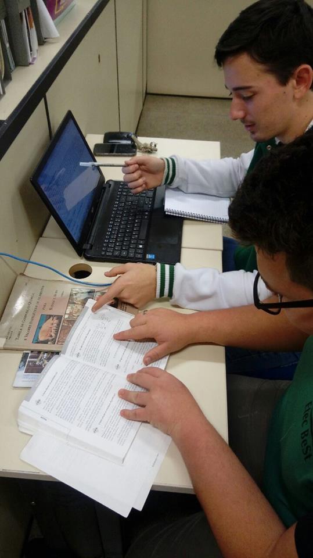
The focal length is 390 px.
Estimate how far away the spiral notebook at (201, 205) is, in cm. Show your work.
Edge pixels: (164, 201), (227, 212)
Physical size ≈ 19.4 cm
Size in the image = √((227 − 164)² + (212 − 201)²) = 64 px
Distance = focal length × physical size / size in the image = 390 × 19.4 / 64 = 118.2 cm
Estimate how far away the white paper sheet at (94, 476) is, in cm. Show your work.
Edge pixels: (35, 432), (150, 489)
Physical size ≈ 21.3 cm
Size in the image = √((150 − 35)² + (489 − 432)²) = 128 px
Distance = focal length × physical size / size in the image = 390 × 21.3 / 128 = 64.9 cm
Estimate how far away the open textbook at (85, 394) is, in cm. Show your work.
Edge pixels: (131, 314), (44, 473)
Physical size ≈ 32.1 cm
Size in the image = √((131 − 44)² + (473 − 314)²) = 181 px
Distance = focal length × physical size / size in the image = 390 × 32.1 / 181 = 69.2 cm
